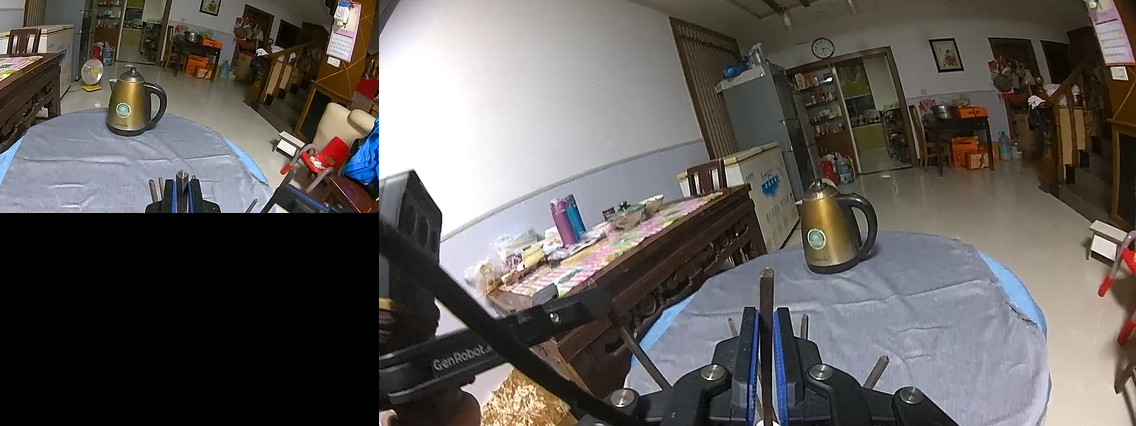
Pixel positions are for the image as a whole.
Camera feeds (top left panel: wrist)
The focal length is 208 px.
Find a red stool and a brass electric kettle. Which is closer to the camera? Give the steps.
Red stool: pixel (324, 157), depth ≈ 151.9 cm
Brass electric kettle: pixel (133, 106), depth ≈ 69.9 cm
Compare the depths: 69.9 < 151.9
Closer to the camera: brass electric kettle
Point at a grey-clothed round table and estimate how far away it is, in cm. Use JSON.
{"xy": [77, 170], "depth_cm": 52.5}
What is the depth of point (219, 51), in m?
4.14
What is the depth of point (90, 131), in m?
0.71
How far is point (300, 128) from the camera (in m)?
2.25
